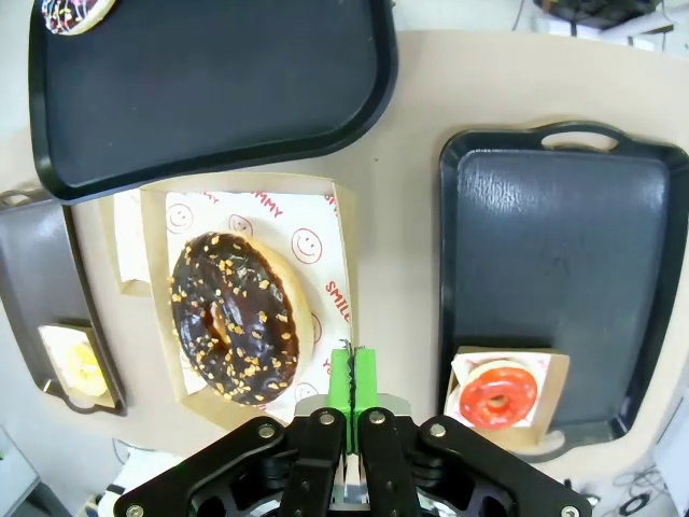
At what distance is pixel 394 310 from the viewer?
0.425 m

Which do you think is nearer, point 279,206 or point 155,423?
point 279,206

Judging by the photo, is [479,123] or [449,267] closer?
[479,123]

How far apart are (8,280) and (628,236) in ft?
3.128

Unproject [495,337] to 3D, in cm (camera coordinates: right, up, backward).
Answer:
(16.8, -7.8, -41.1)

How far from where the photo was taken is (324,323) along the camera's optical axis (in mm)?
172

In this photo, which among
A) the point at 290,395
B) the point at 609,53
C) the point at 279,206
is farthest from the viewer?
the point at 609,53

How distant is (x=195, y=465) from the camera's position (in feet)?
0.271

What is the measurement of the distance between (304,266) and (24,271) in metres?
0.645

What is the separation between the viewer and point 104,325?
0.518 meters

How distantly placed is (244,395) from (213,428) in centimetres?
43.4

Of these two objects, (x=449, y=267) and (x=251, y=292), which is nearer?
(x=251, y=292)

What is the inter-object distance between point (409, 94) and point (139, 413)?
0.631 metres

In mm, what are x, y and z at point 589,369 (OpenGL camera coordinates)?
(301, -126, -406)

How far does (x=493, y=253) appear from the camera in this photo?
379 millimetres

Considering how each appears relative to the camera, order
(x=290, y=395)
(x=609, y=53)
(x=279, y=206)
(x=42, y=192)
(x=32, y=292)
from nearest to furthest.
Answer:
(x=279, y=206)
(x=290, y=395)
(x=609, y=53)
(x=42, y=192)
(x=32, y=292)

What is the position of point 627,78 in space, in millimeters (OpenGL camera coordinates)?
(290, 195, -293)

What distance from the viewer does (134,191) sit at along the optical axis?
424 millimetres

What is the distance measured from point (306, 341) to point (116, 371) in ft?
1.736

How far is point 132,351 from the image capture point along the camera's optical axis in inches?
20.59

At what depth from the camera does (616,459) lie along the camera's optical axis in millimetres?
458

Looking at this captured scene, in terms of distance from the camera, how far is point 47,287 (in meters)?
0.513

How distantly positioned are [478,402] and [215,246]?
35.0 cm
